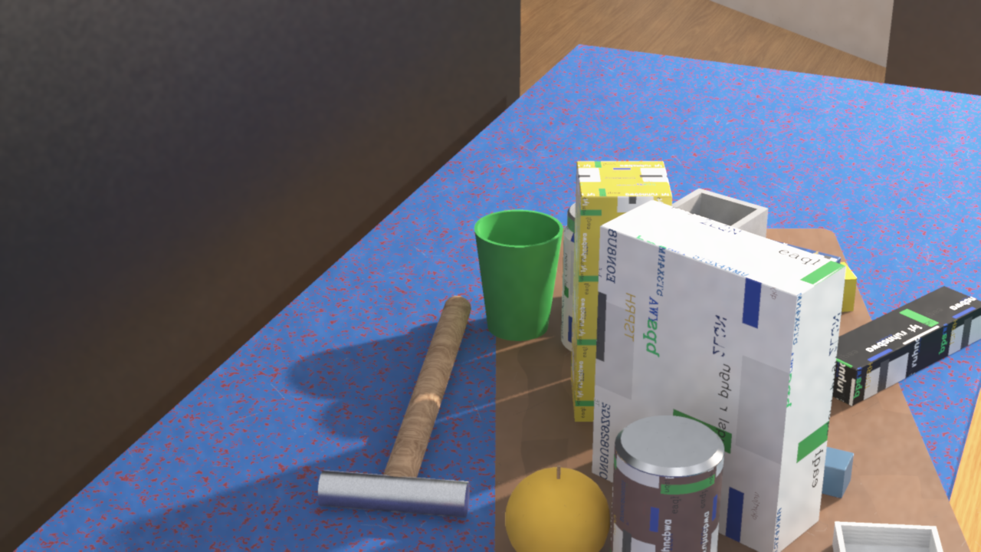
Operator: How far back from the lens is the hammer at [411, 441]?
Robot: 1.27 m
Operator: Estimate depth: the cup at [518, 271].
Robot: 1.42 m
Operator: From this vantage point, how far off is the box at [903, 343]?
Robot: 1.39 m
Operator: Estimate the camera's range to the surface at [201, 340].
Robot: 1.56 m
Operator: Depth to the surface at [557, 298], please.
Robot: 1.54 m
